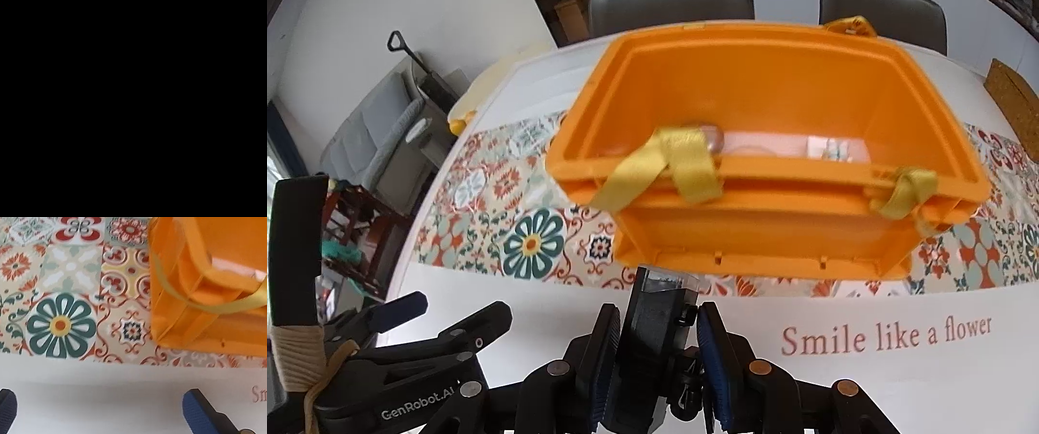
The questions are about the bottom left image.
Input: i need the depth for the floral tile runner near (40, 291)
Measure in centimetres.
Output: 27.3
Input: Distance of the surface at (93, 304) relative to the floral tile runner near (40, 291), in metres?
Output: 0.079
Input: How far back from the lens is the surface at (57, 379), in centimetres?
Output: 22.7
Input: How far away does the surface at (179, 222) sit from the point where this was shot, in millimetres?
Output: 171
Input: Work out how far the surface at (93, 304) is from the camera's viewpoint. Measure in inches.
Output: 10.9
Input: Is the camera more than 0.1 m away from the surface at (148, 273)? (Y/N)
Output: Y
